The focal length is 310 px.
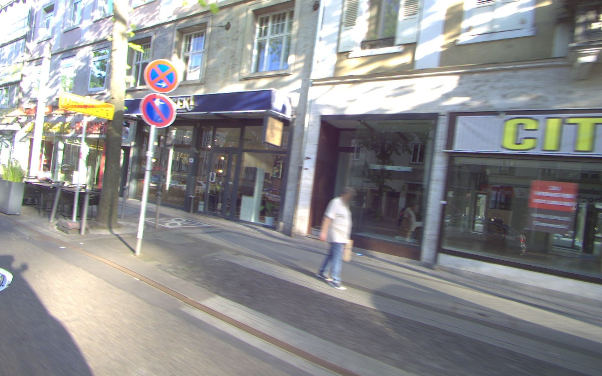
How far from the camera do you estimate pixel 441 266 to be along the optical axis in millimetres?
7033

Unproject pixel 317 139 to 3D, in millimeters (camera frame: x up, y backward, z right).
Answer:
(1577, -8928, 433)

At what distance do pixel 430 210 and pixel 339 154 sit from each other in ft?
12.4

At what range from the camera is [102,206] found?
24.8 feet

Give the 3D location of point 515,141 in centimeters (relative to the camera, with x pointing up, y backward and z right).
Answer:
(109, -634, 437)

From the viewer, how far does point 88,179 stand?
19.8 metres

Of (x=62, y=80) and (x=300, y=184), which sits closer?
(x=300, y=184)

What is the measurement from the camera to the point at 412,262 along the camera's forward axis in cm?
738

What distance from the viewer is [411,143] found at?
11434mm

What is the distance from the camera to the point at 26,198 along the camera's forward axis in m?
8.61

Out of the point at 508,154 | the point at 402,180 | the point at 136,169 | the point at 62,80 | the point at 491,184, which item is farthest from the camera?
the point at 62,80

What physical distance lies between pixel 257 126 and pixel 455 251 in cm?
703

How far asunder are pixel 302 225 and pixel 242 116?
12.7 ft

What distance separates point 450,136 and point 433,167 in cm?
75

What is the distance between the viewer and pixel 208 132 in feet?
40.9

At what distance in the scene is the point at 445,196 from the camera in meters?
7.03

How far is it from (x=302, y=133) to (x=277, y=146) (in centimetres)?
92

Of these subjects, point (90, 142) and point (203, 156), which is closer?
point (203, 156)

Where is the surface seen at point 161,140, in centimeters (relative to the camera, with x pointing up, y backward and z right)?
(256, -1480, -672)

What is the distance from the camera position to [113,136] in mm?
7543

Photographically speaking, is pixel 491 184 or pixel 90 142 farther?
pixel 90 142

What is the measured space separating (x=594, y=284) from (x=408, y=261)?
10.9 feet

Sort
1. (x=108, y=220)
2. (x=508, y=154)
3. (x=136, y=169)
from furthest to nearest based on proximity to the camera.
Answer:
(x=136, y=169)
(x=108, y=220)
(x=508, y=154)
